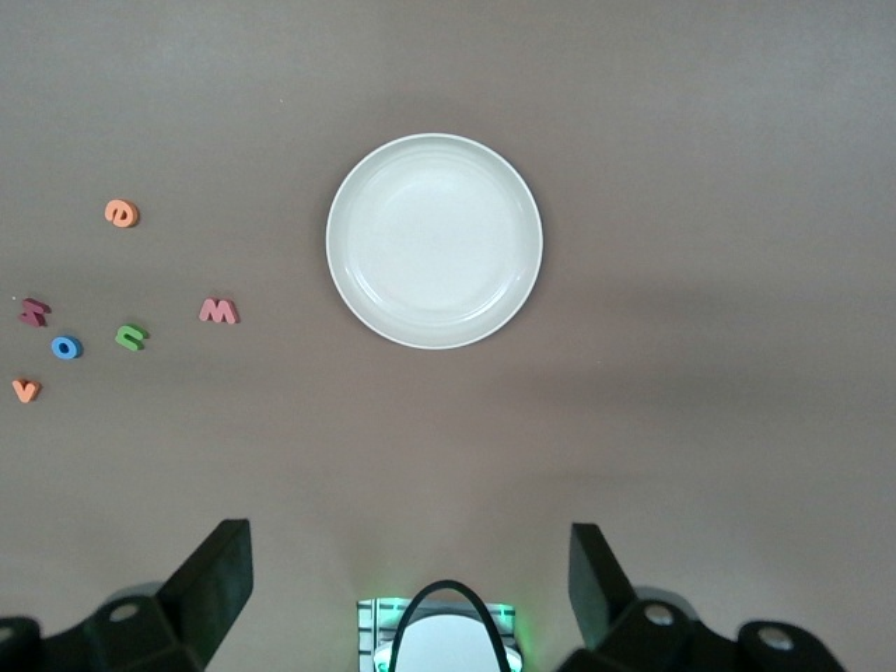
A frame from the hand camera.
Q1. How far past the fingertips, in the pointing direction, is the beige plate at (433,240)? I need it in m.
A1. 0.367 m

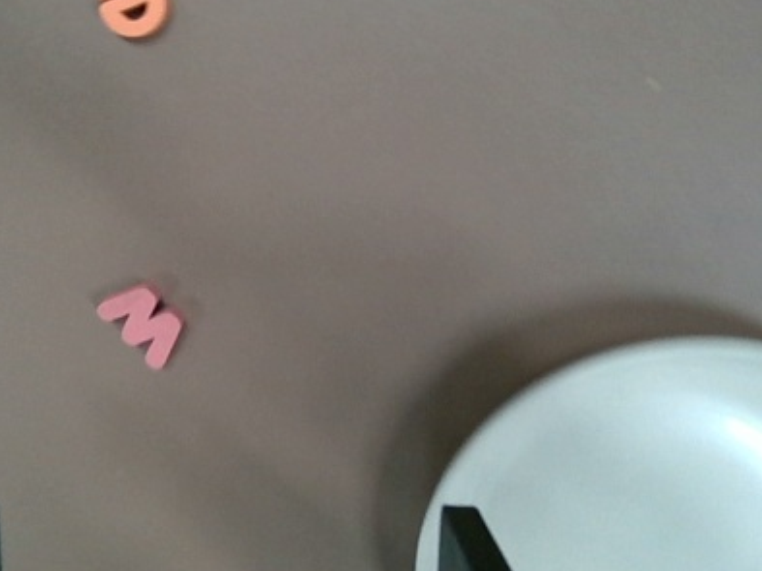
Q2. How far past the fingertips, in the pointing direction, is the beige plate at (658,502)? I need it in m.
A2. 0.129 m

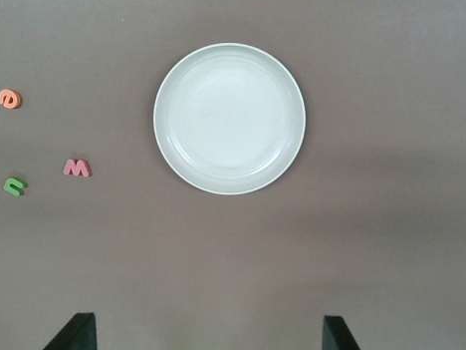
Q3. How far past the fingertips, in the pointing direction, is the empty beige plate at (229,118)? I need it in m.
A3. 0.373 m

